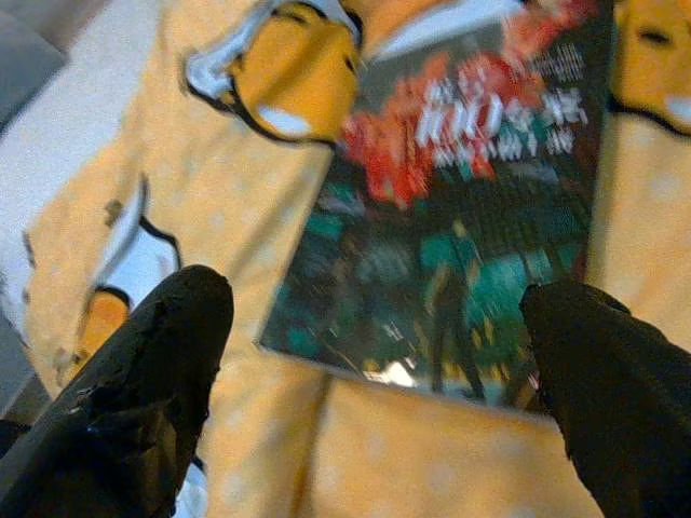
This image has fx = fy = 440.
Not the pixel distance, the real one: how far is the cover located at [464, 216] from the point at [384, 465]?

105 mm

The point at [227, 300] and the cover located at [464, 216]: which of them is farther from the lens?

the cover located at [464, 216]

Let me know the depth of the point at [108, 363].

64 mm

Depth-wise, the point at [222, 130] or the point at [639, 169]: which comes first?

the point at [639, 169]

Any idea how far the point at [478, 379] is from the point at [108, 363]?

123 mm

Which one is closer up, the point at [55, 57] or the point at [384, 465]?

the point at [384, 465]

Find the depth of the point at [478, 379].

152 mm

